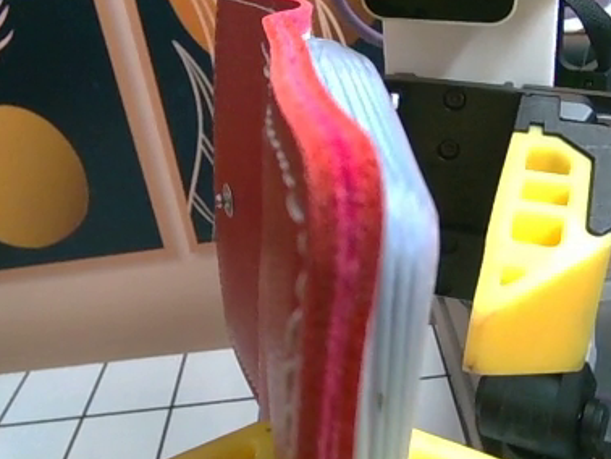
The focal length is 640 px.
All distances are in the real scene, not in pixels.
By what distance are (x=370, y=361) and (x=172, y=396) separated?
701 millimetres

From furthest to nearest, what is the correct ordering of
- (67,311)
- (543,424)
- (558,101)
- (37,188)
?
(67,311), (37,188), (543,424), (558,101)

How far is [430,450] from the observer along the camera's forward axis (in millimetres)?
82

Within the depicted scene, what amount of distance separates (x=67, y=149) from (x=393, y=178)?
747 mm

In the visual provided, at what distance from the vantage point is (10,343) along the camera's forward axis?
2.816ft

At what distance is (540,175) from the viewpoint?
151 mm

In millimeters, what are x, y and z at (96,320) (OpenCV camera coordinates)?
(-274, 120, 842)

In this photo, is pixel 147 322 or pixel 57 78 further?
pixel 147 322

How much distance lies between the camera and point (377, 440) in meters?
0.058

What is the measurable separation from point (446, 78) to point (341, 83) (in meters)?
0.137

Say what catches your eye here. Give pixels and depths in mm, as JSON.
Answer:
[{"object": "holder", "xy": [322, 285], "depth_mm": 53}]

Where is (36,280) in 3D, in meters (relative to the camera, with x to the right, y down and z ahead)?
(-0.343, 0.065, 0.818)

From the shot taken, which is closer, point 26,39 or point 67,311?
point 26,39

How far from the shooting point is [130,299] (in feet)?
2.716

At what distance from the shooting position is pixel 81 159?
74.5 cm

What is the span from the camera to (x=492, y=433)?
47.2 centimetres

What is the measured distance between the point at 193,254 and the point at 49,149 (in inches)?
8.18

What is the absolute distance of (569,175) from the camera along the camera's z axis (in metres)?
0.151
